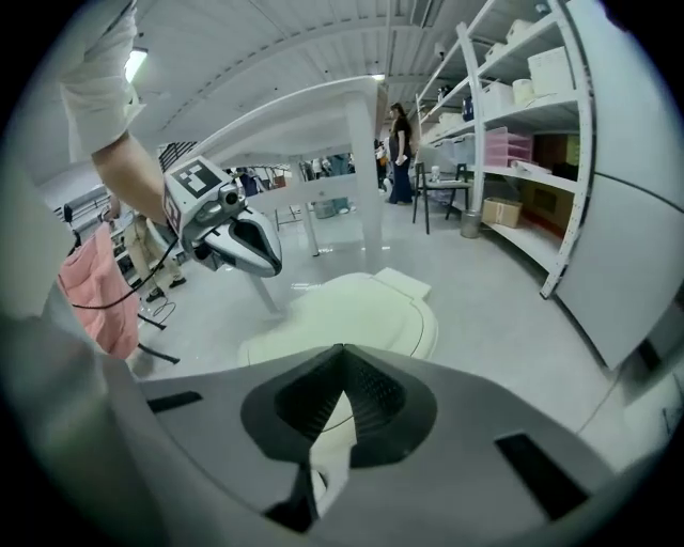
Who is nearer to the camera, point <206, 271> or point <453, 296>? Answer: point <453, 296>
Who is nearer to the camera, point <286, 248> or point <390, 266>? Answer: point <390, 266>
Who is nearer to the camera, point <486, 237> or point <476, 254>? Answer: point <476, 254>
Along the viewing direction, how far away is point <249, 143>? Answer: 0.327 m
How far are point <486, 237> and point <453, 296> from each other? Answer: 0.939 m
